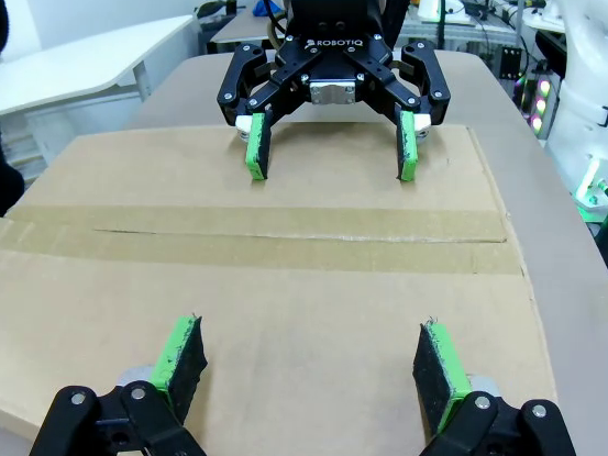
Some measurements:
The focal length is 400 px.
> Depth reading at the surface at (129, 327)? Tell me briefly.
About 0.182 m.
> Depth reading at the surface at (361, 310)? Tell me briefly.
About 0.189 m.
> Depth reading at the surface at (571, 96)? Tell me briefly.
About 0.483 m.
> Depth reading at the surface at (368, 376)? Tell me briefly.
About 0.164 m.
> Depth reading at the surface at (501, 132)? Tell me briefly.
About 0.475 m.
> Depth reading at the surface at (3, 292)? Tell me briefly.
About 0.202 m.
> What's the distance to the surface at (498, 106) from the camera position? Answer in a sentence.
I'd say 0.533 m.
> Give me the direct distance from the surface at (3, 292) to the surface at (368, 376). Tell me briefly.
About 0.226 m, straight-line.
